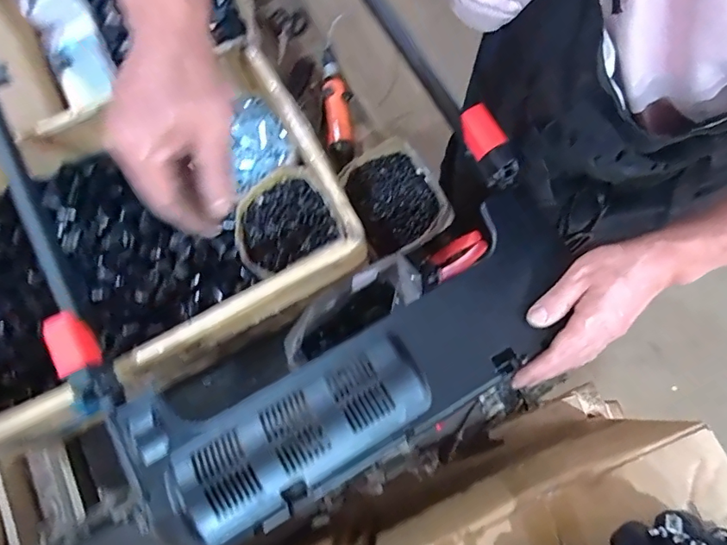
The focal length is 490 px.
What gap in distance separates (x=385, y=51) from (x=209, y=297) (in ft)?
2.689

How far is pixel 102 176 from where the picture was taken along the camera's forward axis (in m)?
0.727

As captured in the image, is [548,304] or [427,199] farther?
[427,199]

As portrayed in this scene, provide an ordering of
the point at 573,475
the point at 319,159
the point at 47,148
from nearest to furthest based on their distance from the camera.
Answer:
1. the point at 573,475
2. the point at 319,159
3. the point at 47,148

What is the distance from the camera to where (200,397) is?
722 mm

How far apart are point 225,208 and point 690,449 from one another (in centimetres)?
45.8

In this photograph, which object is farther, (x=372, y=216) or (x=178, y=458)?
(x=372, y=216)

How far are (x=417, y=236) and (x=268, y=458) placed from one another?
38.5 centimetres

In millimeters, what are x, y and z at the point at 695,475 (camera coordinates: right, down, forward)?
(299, 183, 419)

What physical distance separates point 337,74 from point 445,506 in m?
0.697

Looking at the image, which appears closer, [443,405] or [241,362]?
[443,405]

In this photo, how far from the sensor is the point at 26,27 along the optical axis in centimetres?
81.2

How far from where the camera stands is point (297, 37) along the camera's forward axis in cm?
92.0

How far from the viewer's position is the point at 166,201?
366 millimetres

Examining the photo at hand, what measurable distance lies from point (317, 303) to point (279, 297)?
2.85 inches

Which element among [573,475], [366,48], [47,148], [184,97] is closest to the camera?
[184,97]

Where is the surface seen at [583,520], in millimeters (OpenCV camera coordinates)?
(198, 223, 425)

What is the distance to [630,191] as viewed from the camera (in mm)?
573

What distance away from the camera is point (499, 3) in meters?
0.381

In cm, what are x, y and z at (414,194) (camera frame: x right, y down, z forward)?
(7.8, -11.8, 73.2)

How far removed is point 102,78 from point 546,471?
0.888 metres

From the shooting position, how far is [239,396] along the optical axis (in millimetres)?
724

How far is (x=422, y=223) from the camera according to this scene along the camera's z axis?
723 millimetres
